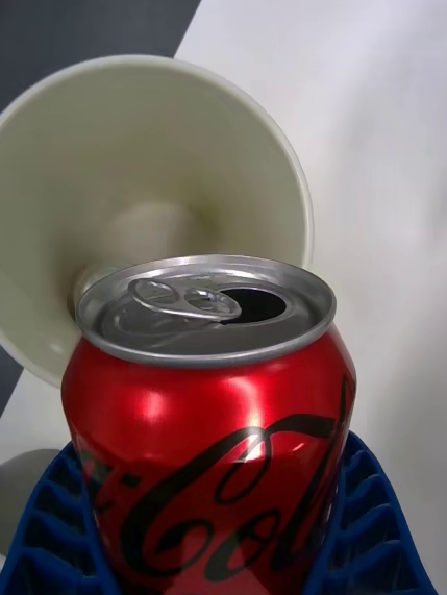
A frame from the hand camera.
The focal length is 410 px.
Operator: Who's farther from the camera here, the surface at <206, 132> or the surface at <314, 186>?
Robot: The surface at <314, 186>
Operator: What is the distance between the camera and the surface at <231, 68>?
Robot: 50.1 centimetres
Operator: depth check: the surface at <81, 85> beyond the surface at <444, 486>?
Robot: No
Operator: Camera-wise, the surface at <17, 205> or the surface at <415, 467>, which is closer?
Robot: The surface at <17, 205>
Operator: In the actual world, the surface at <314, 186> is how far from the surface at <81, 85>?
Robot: 32.0 centimetres
